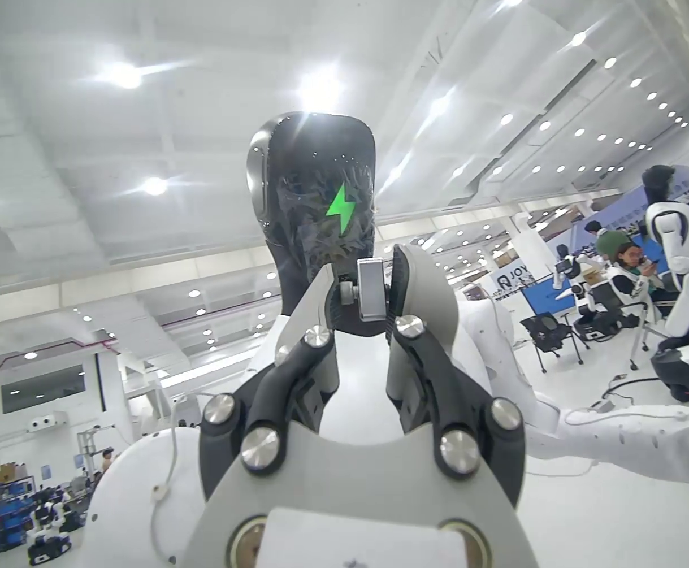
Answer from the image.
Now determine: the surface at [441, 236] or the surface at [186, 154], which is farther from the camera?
The surface at [441, 236]
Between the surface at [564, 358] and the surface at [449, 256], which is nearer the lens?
The surface at [564, 358]
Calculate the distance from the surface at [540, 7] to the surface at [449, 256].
About 4.84 m
